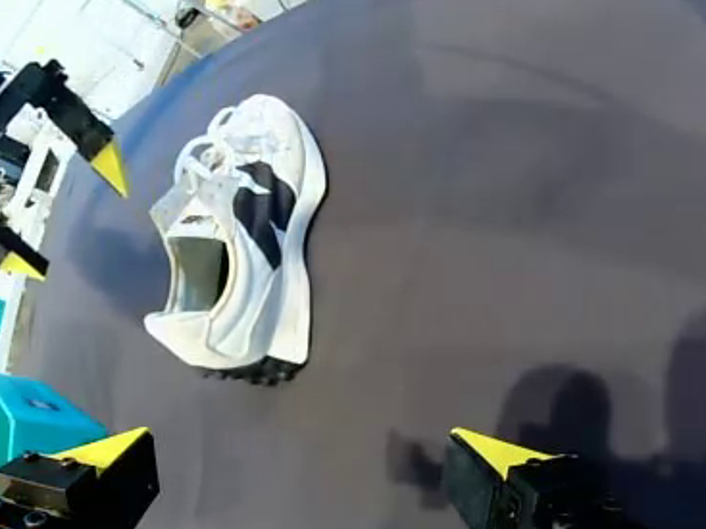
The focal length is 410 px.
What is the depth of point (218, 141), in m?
0.32
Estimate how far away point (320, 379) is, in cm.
31.3
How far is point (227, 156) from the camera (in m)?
0.32
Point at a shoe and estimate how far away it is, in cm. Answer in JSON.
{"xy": [235, 214], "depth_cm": 30.1}
